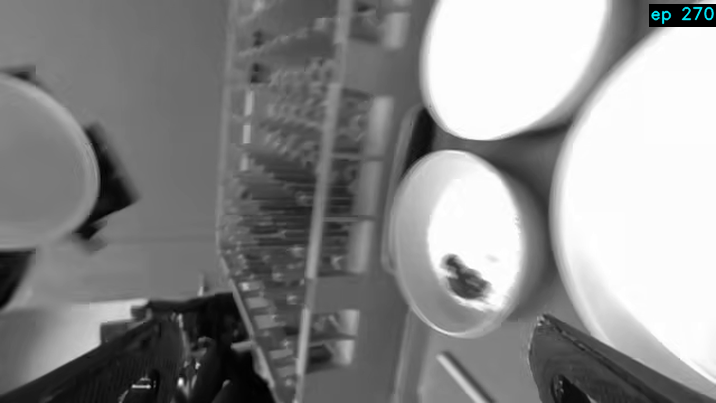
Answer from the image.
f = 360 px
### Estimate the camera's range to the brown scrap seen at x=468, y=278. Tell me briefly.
I'd say 255mm.

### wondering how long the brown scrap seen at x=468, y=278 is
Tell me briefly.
Roughly 39mm at its longest.

